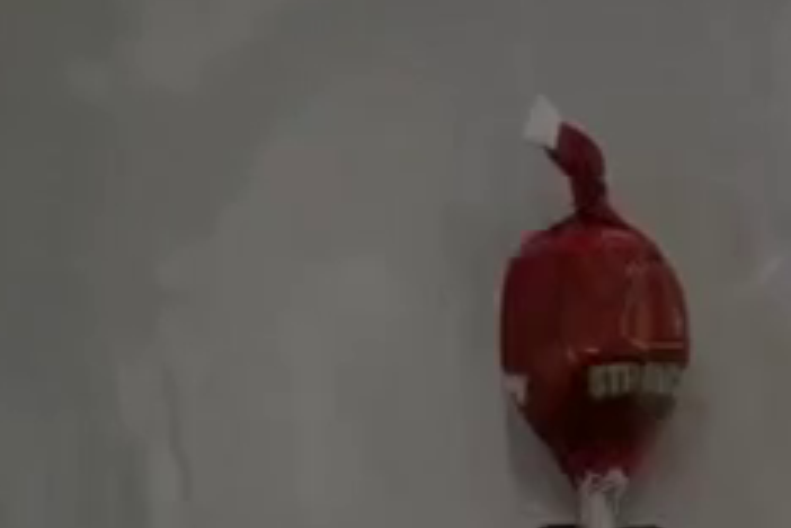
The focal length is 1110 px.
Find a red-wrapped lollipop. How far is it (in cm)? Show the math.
Location: (593, 336)
Opposite edges: (503, 317), (689, 328)
Apparent span = sqrt((689 - 503)**2 + (328 - 317)**2) = 186 px
Physical span ~ 1.8 cm
Distance from the camera = focal length * physical span / apparent span = 1110 * 1.8 / 186 = 10.7 cm
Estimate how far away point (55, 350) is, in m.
0.112
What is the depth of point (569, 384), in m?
0.103
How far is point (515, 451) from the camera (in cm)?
10.8
